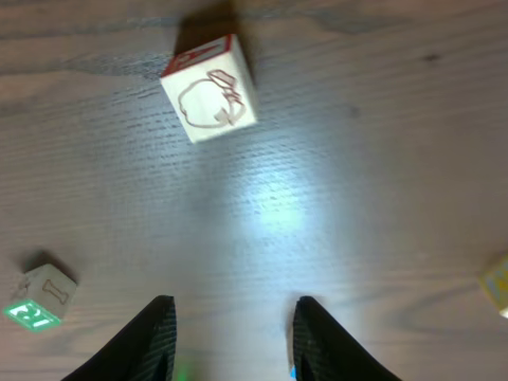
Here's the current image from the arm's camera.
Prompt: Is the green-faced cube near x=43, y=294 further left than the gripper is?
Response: yes

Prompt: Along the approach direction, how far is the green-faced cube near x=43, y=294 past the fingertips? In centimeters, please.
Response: 10.3 centimeters

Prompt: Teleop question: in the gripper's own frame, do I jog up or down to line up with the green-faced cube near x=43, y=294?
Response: down

